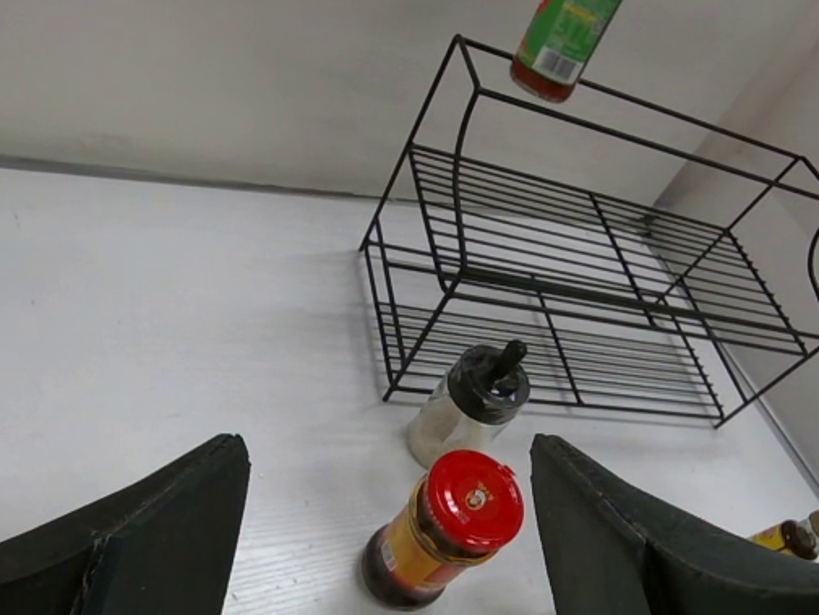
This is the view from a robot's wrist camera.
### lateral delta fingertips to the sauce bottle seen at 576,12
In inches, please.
4.9 inches right.

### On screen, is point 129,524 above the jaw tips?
No.

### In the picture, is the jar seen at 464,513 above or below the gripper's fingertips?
Below.

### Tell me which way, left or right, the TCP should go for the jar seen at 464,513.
Right.

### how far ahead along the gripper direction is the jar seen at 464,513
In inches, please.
3.6 inches.

